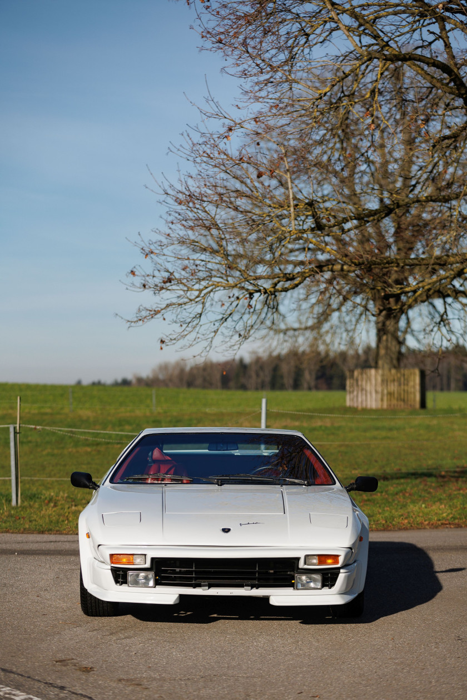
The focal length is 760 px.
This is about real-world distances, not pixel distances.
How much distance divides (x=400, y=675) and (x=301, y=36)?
9063mm

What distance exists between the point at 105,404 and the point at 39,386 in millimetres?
19573

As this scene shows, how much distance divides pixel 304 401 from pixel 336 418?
32.7 m

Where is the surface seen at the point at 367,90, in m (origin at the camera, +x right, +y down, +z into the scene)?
(2.07, -4.00, 11.66)

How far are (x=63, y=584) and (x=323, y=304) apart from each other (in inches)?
316

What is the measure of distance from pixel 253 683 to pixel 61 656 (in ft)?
3.88

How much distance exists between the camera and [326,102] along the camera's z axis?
11.1 metres

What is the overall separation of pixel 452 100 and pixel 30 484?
11.4 m

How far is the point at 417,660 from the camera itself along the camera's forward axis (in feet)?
14.2

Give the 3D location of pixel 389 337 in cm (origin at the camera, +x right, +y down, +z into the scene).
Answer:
(675, -54, 3281)

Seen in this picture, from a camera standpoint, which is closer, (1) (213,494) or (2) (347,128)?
(1) (213,494)

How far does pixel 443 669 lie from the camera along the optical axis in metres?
4.19

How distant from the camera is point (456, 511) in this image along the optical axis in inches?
436

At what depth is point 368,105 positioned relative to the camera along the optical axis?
1129cm

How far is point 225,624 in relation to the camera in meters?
5.07

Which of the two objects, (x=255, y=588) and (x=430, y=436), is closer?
(x=255, y=588)

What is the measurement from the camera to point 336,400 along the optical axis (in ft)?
242

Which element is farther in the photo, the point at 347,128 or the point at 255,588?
the point at 347,128

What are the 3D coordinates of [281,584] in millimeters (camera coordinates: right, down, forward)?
(301, 1469, 4742)

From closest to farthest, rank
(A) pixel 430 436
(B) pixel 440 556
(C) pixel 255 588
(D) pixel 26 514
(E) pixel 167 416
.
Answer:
1. (C) pixel 255 588
2. (B) pixel 440 556
3. (D) pixel 26 514
4. (A) pixel 430 436
5. (E) pixel 167 416

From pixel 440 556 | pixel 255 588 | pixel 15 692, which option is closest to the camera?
pixel 15 692

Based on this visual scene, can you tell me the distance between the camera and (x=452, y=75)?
427 inches

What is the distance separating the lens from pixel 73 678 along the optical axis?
13.1ft
